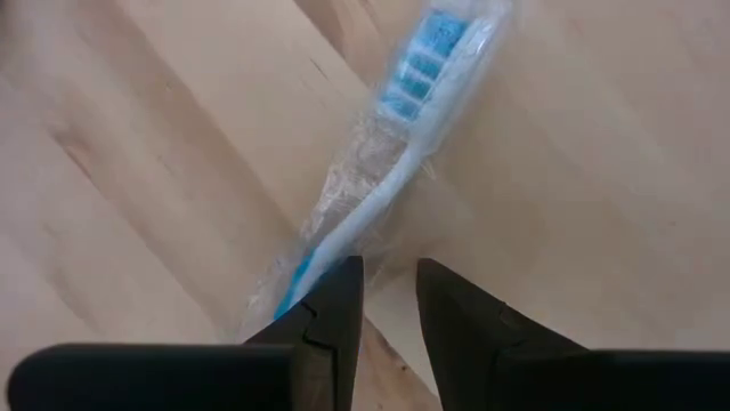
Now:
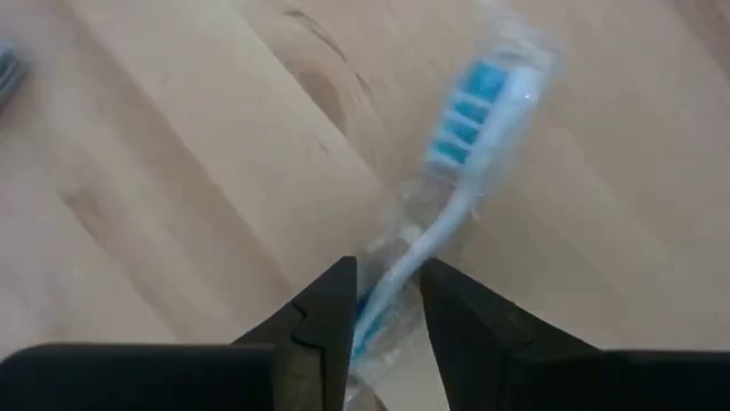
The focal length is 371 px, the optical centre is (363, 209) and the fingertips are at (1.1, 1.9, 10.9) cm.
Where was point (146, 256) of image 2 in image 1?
[142, 194]
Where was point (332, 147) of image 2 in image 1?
[328, 70]
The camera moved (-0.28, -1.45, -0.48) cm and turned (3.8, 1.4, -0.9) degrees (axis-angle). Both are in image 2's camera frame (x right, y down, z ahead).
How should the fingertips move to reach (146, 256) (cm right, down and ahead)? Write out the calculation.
In image 1: (142, 194)
Lens distortion: small
Corrected for the turn = (142, 194) rotated by (-3.8, -1.4, 0.9) degrees = (130, 215)
Disparity in y = 215 - 256 = -41 px
Pixels from centre = 215 - 209 = 6 px
Depth = (focal length * move down - pixels from centre * move ahead) / disparity = (371 * (-1.45) - 6 * (-0.48)) / (-41) = (-537.95 - (-2.88)) / (-41) = -535.07 / (-41) = 13.1 cm
Right of the camera = (x - centre x) * depth / focal length = (146 - 363) * 13.1 / 371 = -7.7 cm
Down from the camera = (y - centre y) * depth / focal length = (256 - 209) * 13.1 / 371 = 1.7 cm
Offset = (right, down, depth) - fingertips = (-7.7, 1.7, 13.1) - (1.1, 1.9, 10.9) = (-8.8, -0.2, 2.2) cm
Is that point where the fingertips would close? no
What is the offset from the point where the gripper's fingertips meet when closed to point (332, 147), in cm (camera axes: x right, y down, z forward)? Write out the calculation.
In image 1: (328, 70)
Lens distortion: small
Corrected for the turn = (328, 70) rotated by (-3.8, -1.4, 0.9) degrees = (322, 97)
Disparity in y = 97 - 147 = -50 px
Pixels from centre = 97 - 209 = -112 px
Depth = (focal length * move down - pixels from centre * move ahead) / disparity = (371 * (-1.45) - (-112) * (-0.48)) / (-50) = (-537.95 - 53.76) / (-50) = -591.71 / (-50) = 11.8 cm
Right of the camera = (x - centre x) * depth / focal length = (332 - 363) * 11.8 / 371 = -1.0 cm
Down from the camera = (y - centre y) * depth / focal length = (147 - 209) * 11.8 / 371 = -2.0 cm
Offset = (right, down, depth) - fingertips = (-1.0, -2.0, 11.8) - (1.1, 1.9, 10.9) = (-2.1, -3.9, 0.9) cm
Is that point where the fingertips would close? no
